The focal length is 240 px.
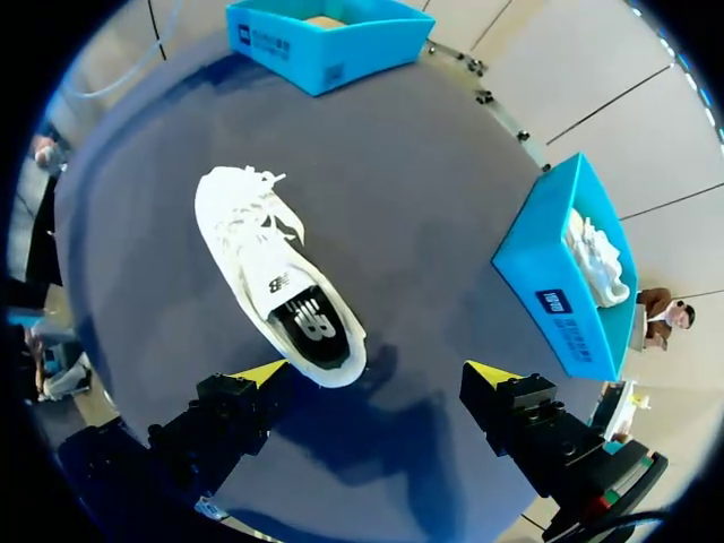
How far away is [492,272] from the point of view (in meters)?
0.353

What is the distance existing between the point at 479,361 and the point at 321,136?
1.378ft

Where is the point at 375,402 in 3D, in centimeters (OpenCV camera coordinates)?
(-0.4, 16.2, 28.4)

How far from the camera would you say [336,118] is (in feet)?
1.047

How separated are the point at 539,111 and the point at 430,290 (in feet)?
6.562

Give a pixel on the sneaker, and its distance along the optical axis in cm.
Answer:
(266, 255), 18.9 cm

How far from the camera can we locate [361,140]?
0.324 meters

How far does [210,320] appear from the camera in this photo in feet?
0.798

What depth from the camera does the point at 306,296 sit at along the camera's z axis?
242mm

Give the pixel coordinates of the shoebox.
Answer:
(329,46)

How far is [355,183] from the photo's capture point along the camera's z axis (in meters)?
0.313

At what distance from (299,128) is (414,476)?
1.897ft

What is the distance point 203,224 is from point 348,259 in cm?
18.0

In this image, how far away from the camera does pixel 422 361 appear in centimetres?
30.6

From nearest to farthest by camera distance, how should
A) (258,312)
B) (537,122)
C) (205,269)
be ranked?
1. (258,312)
2. (205,269)
3. (537,122)

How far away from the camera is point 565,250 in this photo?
0.728 ft

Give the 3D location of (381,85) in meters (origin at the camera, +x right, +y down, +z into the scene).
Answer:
(0.007, -0.374, 0.351)

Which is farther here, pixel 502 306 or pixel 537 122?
pixel 537 122
